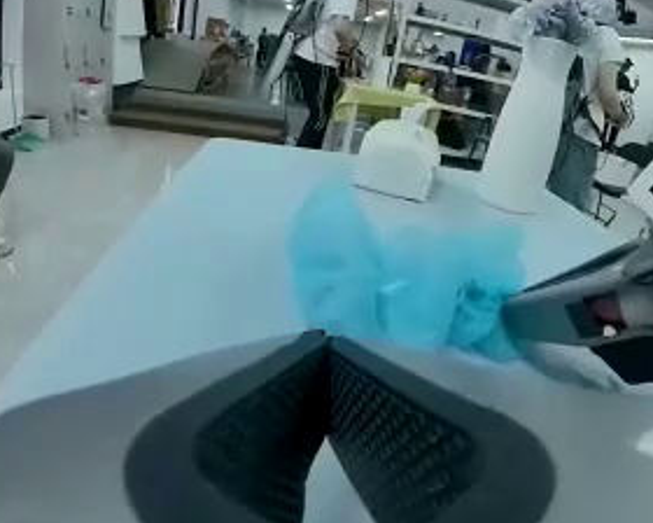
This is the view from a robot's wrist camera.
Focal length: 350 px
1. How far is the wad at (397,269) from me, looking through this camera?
21.1 cm
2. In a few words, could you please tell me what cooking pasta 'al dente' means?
Cooked until still firm to the bite.
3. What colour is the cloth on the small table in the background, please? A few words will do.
Pale yellow-green.
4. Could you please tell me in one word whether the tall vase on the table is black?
White.
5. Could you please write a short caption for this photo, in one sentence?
A robot gripper faces a crumpled, see-through plastic item on a table, with people working in the background.
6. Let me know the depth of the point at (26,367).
14.8 cm
